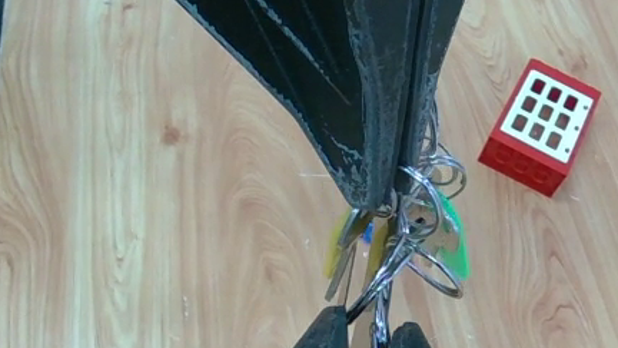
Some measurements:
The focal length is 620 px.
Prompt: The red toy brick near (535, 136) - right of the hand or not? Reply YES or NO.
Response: YES

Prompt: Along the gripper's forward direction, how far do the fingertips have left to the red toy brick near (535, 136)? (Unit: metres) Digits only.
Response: 0.278

